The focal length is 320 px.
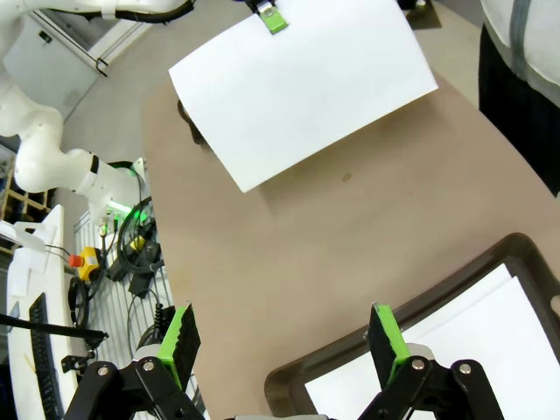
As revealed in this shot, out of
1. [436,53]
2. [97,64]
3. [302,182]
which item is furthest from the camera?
[97,64]

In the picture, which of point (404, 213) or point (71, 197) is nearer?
point (404, 213)

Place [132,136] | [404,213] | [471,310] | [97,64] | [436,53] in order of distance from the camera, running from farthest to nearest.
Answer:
1. [97,64]
2. [132,136]
3. [436,53]
4. [404,213]
5. [471,310]

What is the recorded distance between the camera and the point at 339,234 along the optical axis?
1.427 ft

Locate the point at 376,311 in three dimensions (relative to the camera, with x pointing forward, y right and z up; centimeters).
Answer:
(12.1, 3.9, -3.8)

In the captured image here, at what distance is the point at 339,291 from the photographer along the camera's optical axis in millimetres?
406

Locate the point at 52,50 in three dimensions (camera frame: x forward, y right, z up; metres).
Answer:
(2.948, -3.063, 2.257)

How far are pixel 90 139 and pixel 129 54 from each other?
4.468ft

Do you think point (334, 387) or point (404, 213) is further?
point (404, 213)

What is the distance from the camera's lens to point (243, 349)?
432 mm

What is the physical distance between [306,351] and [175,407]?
0.35 metres

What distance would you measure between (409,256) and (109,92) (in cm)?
388.5

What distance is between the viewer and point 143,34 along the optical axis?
3.49 metres

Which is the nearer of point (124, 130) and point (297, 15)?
point (297, 15)

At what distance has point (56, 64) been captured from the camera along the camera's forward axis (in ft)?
10.16

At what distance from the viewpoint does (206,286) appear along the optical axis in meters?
0.50

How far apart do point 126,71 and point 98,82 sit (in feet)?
2.45

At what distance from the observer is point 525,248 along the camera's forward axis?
0.30 m

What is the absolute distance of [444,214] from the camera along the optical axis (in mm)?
380

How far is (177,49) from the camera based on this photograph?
2772 millimetres

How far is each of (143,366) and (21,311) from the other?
1346 millimetres

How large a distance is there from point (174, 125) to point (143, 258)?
1.120ft

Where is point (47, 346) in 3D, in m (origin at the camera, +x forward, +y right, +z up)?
(0.750, -0.752, -0.406)
